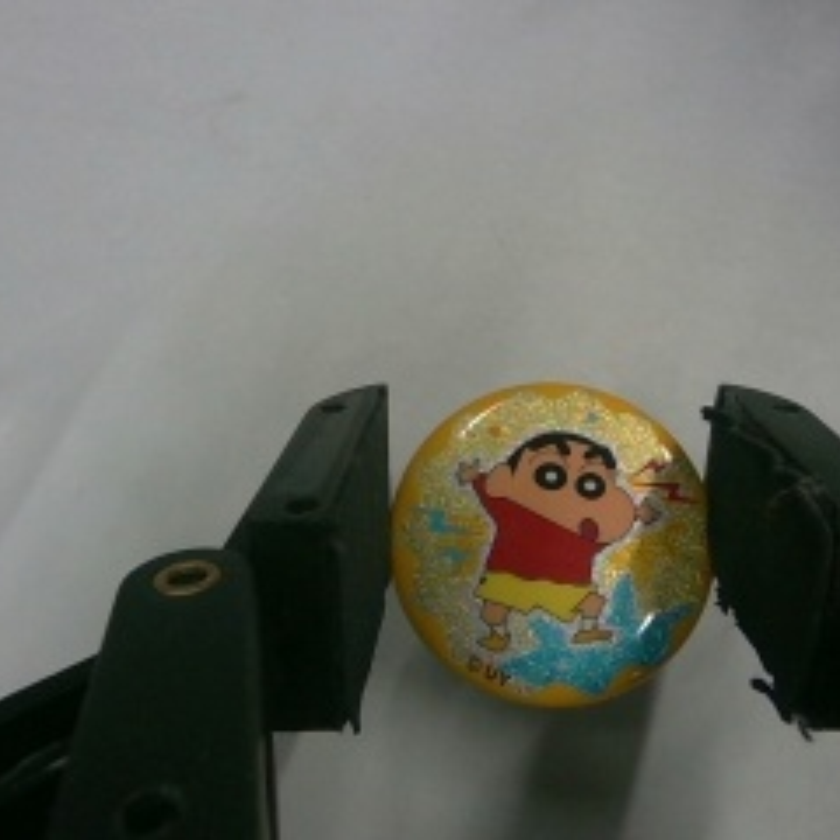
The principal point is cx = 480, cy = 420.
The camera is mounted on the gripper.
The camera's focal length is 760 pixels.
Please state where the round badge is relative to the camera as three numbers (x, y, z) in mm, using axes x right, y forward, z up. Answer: (8, 89, -11)
